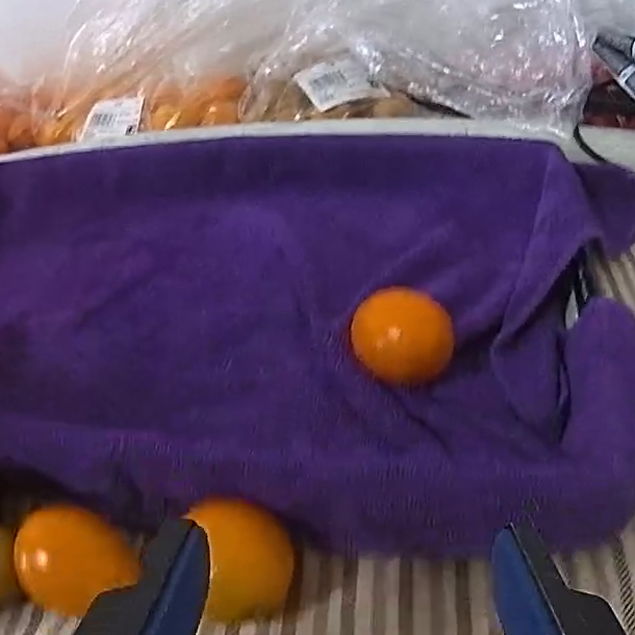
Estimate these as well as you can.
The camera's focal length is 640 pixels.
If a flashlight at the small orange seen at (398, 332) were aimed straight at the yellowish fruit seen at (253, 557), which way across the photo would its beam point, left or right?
left

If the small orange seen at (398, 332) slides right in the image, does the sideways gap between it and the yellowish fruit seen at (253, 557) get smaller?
no

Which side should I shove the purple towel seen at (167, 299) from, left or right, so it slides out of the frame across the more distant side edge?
left

